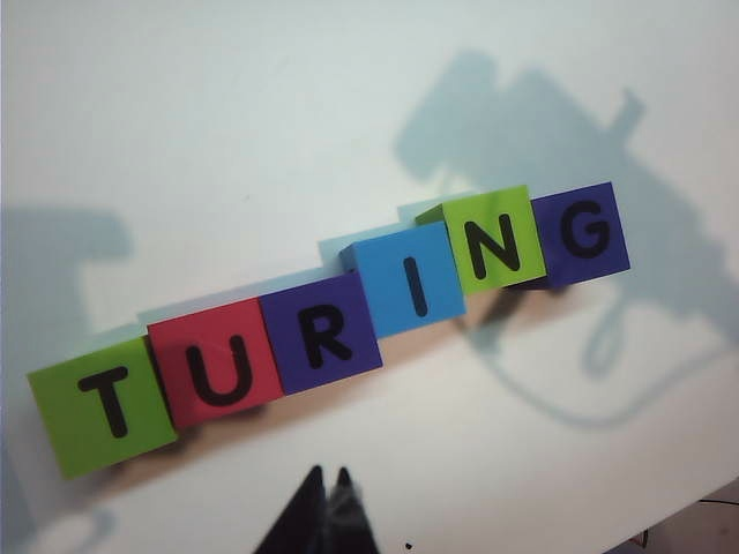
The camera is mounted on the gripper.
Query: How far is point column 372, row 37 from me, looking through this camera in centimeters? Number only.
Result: 32
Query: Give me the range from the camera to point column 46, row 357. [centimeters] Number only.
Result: 28
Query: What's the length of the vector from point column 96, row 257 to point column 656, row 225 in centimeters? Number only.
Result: 35
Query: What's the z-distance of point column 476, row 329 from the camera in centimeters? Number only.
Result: 33
